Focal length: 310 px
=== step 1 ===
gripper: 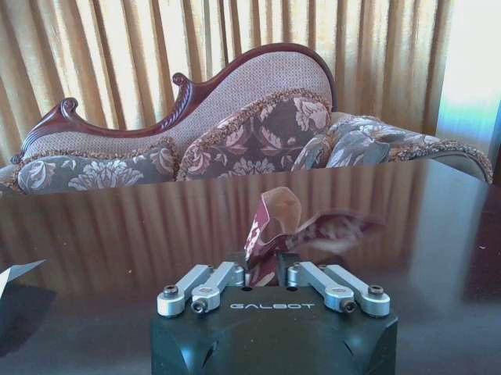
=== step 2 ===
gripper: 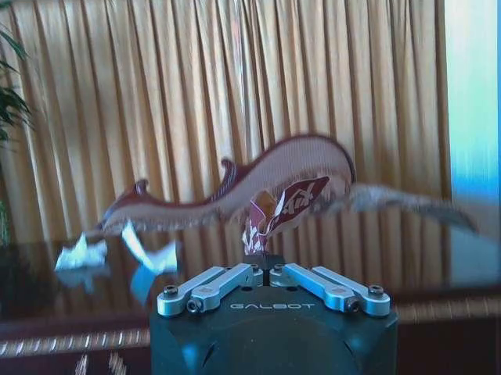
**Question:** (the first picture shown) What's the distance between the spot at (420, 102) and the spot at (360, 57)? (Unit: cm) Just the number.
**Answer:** 57.4

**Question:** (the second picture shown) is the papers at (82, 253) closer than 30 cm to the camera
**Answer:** no

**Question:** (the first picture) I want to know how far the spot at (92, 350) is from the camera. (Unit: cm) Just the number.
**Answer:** 19.6

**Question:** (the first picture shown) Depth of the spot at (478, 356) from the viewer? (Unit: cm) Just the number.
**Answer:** 17.8

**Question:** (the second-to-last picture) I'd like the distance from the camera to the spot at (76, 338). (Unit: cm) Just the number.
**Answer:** 20.6

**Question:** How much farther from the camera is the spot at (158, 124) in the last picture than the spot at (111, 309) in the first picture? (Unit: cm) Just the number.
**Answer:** 223.9

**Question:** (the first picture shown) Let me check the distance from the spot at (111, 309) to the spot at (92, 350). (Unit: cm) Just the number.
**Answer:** 3.7

